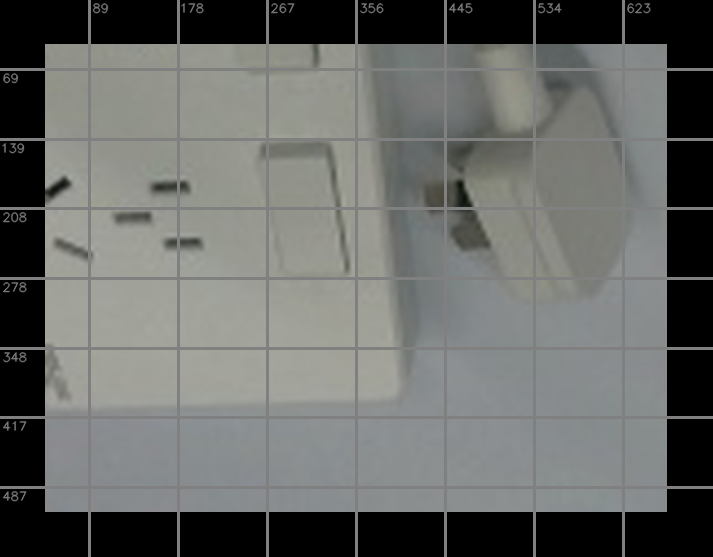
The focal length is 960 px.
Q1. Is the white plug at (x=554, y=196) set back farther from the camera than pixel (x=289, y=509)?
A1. nope

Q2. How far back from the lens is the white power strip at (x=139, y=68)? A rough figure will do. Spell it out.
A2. nineteen centimetres

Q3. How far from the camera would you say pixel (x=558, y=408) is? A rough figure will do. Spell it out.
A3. twenty-four centimetres

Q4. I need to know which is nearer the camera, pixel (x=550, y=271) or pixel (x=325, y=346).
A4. pixel (x=550, y=271)

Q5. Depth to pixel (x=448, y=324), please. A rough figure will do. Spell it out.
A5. twenty-four centimetres

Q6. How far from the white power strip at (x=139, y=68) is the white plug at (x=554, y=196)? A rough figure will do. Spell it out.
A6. eight centimetres

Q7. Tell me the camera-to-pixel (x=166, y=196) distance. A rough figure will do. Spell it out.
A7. twenty centimetres

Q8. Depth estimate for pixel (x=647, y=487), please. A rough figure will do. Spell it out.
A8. twenty-five centimetres

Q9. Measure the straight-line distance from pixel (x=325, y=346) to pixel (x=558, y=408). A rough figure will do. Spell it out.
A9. seven centimetres

